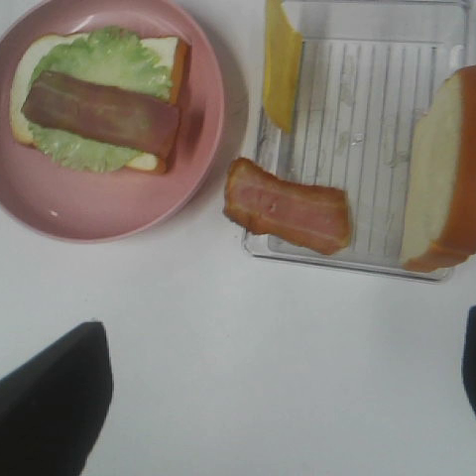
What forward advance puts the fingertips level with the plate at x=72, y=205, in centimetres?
27.7
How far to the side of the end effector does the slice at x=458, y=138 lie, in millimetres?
right 84
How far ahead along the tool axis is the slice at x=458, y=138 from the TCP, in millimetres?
120
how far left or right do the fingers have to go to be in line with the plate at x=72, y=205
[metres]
left 0.158
